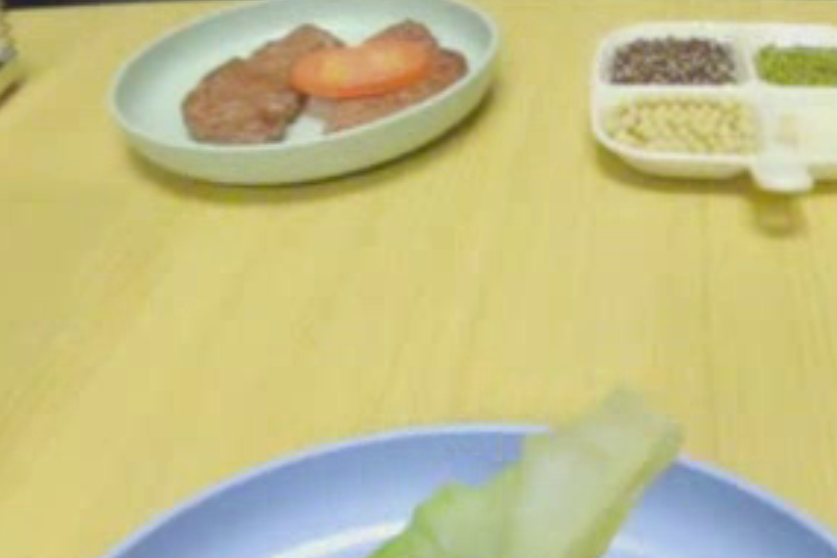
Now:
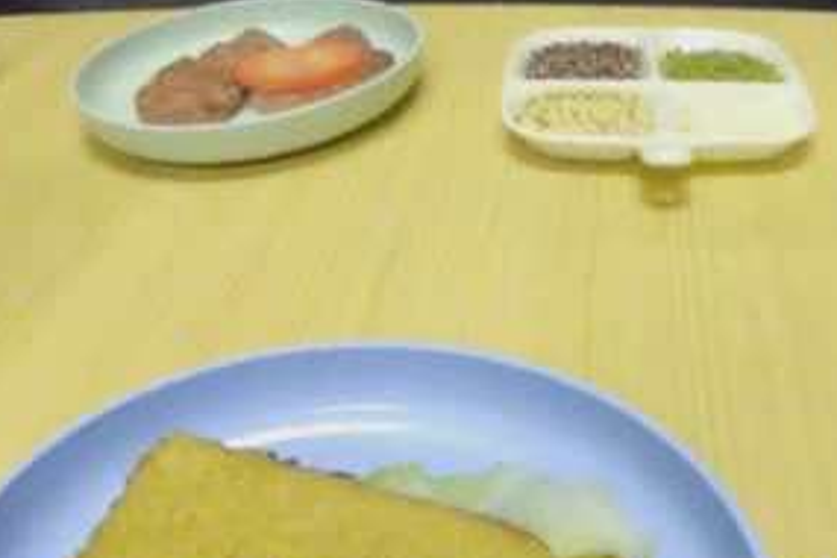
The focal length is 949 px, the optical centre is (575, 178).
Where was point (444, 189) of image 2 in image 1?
[533, 213]
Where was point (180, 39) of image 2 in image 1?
[229, 38]
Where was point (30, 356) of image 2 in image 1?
[79, 418]
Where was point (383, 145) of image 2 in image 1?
[460, 161]
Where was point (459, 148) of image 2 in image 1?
[545, 164]
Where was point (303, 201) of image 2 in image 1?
[377, 228]
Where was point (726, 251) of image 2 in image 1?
out of view
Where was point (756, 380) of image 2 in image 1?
out of view
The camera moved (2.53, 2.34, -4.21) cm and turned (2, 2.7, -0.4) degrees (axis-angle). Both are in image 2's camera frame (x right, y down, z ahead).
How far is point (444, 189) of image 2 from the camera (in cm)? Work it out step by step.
Same point in image 1: (533, 213)
Lens distortion: small
Corrected for the turn = (533, 213) rotated by (-2, -2.7, 0.4) degrees = (488, 246)
Shift in y = 246 - 189 = 57 px
Pixels from centre = 246 - 178 = 68 px
Depth = (focal length × move down - pixels from centre × move ahead) / shift = (949 × 2.34 - 68 × (-4.21)) / 57 = (2220.66 - (-286.28)) / 57 = 2506.94 / 57 = 44.0 cm
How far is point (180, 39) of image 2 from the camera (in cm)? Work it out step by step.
Same point in image 1: (229, 38)
Lens distortion: too large to triangulate
Depth by eye ≈ 57.3 cm
